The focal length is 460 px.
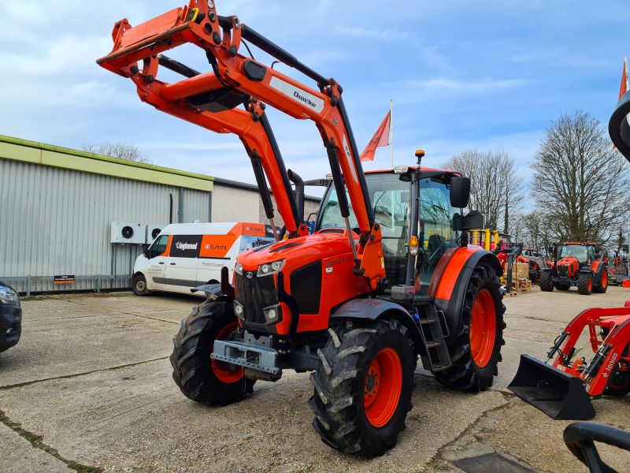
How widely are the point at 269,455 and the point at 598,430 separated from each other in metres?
2.51

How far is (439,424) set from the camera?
155 inches

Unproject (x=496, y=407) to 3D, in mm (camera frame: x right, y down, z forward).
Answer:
(1736, 1630, 4410)

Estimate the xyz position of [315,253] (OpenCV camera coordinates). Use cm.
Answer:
(0, 14, 369)

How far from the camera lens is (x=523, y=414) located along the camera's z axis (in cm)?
421

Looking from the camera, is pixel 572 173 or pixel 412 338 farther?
pixel 572 173

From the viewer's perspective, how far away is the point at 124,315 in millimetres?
10047

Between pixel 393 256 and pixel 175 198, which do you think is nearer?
pixel 393 256

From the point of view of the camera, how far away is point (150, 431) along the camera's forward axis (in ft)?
12.3

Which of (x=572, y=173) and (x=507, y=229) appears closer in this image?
(x=572, y=173)

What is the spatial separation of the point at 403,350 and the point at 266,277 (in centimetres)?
121

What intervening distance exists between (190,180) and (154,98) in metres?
14.7

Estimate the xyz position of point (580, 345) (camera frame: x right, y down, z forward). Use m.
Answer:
(4.30, 1.77, 7.46)

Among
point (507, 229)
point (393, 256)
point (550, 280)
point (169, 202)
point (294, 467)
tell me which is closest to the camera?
point (294, 467)

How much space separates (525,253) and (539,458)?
28988 mm

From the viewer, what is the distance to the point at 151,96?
133 inches

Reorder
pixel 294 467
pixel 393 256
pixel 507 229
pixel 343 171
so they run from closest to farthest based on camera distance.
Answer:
pixel 294 467 < pixel 343 171 < pixel 393 256 < pixel 507 229

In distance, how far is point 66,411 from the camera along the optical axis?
4199 millimetres

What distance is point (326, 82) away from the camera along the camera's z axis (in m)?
3.61

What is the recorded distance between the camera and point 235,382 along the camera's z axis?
4.41m

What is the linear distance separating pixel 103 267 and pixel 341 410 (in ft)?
45.8

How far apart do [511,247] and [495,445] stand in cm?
1793

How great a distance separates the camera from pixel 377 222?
4289 mm
